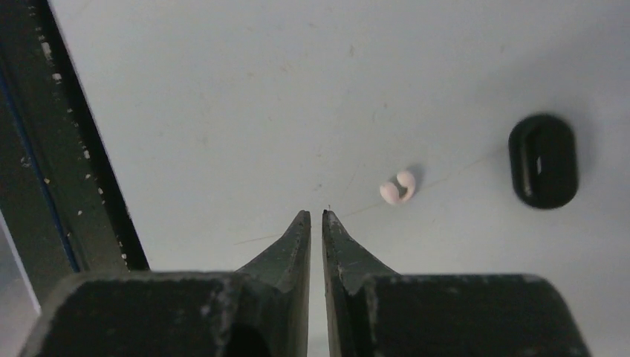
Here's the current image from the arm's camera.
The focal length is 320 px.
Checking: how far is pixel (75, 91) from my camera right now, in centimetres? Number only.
29.5

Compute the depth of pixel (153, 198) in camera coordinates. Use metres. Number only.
0.295

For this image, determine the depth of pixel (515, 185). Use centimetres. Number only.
22.4

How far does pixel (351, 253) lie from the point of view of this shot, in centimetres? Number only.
9.2

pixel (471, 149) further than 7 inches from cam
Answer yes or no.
Yes.

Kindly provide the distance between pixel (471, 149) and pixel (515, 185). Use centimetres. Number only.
3.9

